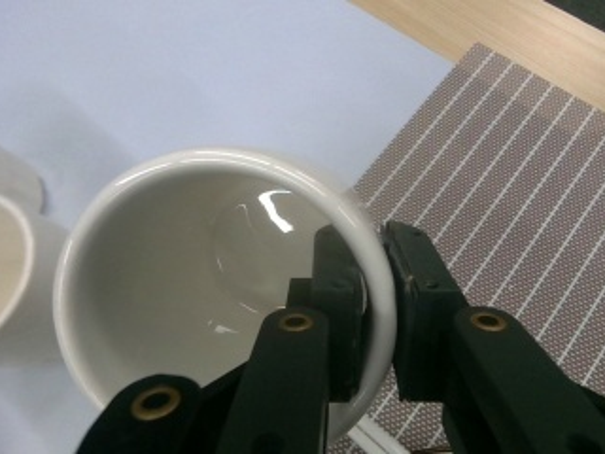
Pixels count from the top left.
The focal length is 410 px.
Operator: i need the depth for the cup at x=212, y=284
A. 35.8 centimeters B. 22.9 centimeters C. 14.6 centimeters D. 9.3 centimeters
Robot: C.
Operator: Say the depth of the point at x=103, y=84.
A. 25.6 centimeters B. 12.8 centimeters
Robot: A.
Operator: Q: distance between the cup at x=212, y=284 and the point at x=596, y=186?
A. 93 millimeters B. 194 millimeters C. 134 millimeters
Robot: B.
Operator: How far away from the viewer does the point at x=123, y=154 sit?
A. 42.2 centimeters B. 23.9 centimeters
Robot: B.
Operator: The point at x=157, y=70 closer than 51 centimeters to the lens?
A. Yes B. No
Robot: A.
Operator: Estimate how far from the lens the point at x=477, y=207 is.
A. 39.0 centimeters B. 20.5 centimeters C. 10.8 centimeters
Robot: B.
